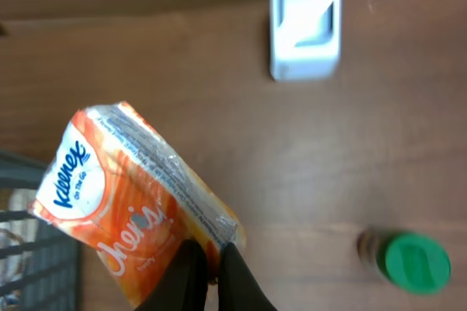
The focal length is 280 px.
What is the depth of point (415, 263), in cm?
31.0
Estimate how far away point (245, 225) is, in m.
0.42
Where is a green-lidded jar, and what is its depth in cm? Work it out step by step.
Pixel: (405, 256)
Opposite edges: (392, 281), (416, 233)
Size in pixels = √((416 − 392)² + (281 − 233)²) = 54 px
Actual size ≈ 6.2 cm
Distance = focal length × actual size ÷ size in pixels = 280 × 6.2 ÷ 54 = 32.1 cm
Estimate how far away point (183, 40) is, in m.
0.48
